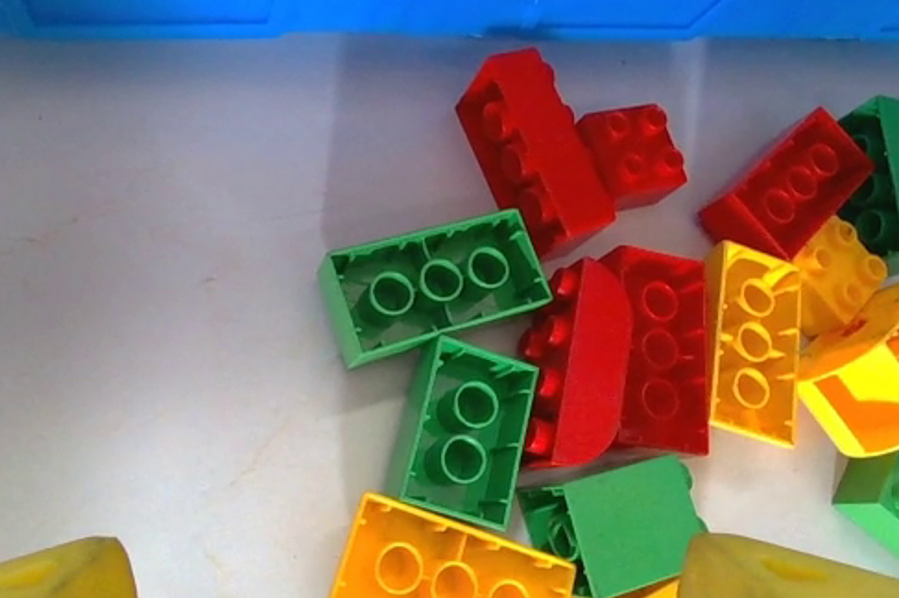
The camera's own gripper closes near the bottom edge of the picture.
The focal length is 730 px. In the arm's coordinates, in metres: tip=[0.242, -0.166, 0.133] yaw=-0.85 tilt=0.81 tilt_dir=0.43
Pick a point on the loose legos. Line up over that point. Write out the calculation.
Loose legos: at (615, 342)
Going straight down, the gripper lands at: (284, 559)
Error right in the image ≈ 0.089 m
Error up in the image ≈ 0.059 m
Image right, in the arm's axes = (cos(yaw), sin(yaw)) = (cos(-0.85), sin(-0.85)) = (0.660, -0.751)
Image up, in the arm's axes = (-sin(yaw), cos(yaw)) = (0.751, 0.660)
Move = error right × image right + error up × image up = 0.089 × (0.660, -0.751) + 0.059 × (0.751, 0.660) = (0.103, -0.028) m
New position = tip + move = (0.242, -0.166) + (0.103, -0.028) = (0.345, -0.194) m
Length of the move = √(0.103² + (-0.028)²) = 0.107 m
Lined up before moving (within 0.02 m)? 0.107 ≥ 0.02, so no
